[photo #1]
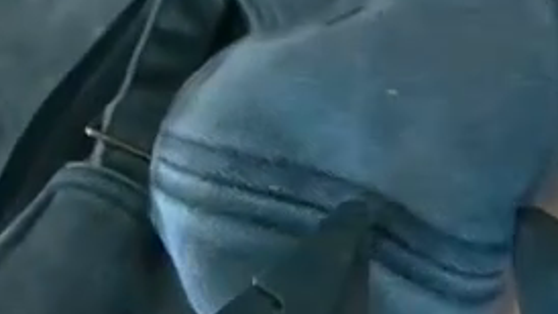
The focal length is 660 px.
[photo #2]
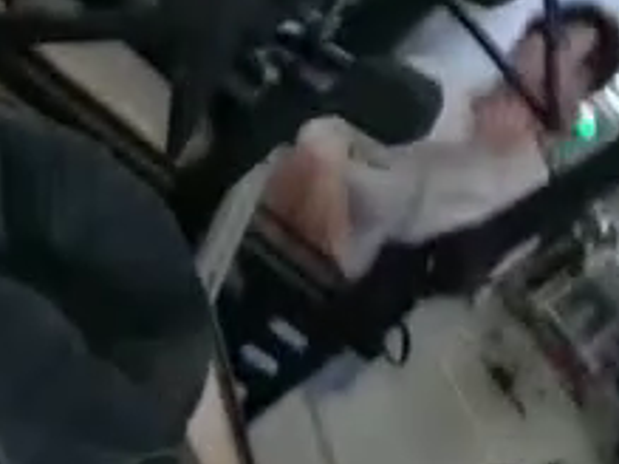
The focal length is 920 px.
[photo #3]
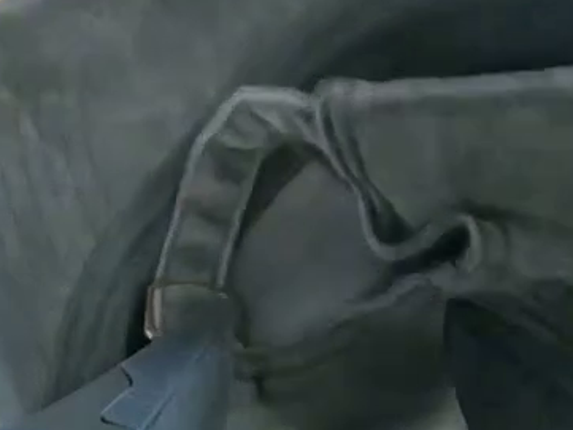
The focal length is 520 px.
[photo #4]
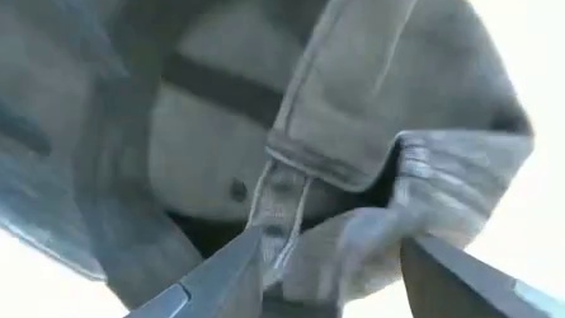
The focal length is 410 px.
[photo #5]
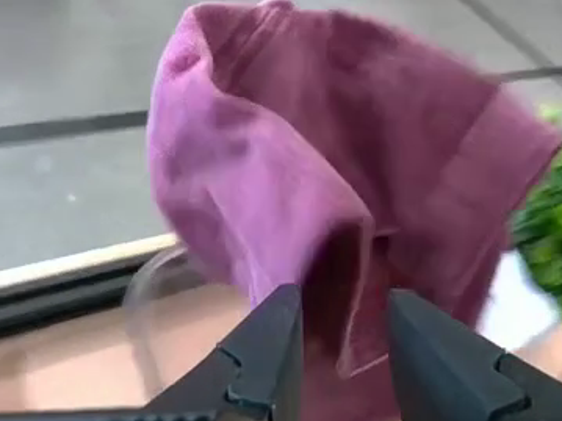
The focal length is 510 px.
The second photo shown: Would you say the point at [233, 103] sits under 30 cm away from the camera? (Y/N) N
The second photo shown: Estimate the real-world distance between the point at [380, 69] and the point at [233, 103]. around 8.3 cm
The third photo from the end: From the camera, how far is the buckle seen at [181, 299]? around 11.8 cm
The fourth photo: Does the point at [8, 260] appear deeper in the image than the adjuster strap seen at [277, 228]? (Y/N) Y
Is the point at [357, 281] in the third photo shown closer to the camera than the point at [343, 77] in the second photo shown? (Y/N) Y
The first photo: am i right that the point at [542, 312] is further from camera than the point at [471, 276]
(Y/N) N
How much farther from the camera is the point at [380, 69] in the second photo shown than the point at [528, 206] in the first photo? 36.3 cm
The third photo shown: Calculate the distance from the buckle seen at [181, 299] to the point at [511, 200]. around 7.4 cm
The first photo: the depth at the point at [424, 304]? around 11.5 cm
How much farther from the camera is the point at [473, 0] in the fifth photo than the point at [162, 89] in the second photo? 235.5 cm
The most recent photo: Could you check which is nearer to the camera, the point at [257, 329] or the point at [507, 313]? the point at [257, 329]
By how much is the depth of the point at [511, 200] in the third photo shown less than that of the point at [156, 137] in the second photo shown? 52.0 cm
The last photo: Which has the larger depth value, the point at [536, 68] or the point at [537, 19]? the point at [537, 19]
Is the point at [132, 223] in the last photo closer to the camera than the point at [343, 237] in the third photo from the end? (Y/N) N
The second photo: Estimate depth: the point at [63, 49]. around 59.4 cm
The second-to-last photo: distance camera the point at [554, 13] around 17.3 cm
